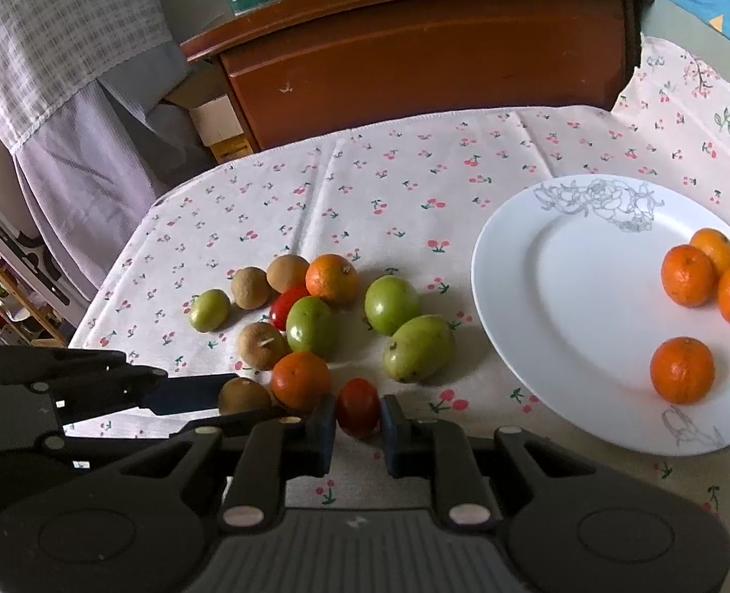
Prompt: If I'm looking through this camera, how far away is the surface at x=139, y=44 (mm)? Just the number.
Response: 460

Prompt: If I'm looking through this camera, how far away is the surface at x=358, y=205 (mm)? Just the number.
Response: 303

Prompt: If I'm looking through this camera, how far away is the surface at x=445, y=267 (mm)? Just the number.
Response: 237

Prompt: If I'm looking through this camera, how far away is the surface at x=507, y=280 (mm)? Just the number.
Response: 201

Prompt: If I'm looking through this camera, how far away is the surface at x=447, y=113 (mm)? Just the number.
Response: 372

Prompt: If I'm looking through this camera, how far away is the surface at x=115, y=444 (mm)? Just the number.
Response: 103

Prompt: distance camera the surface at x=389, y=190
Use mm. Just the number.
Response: 307

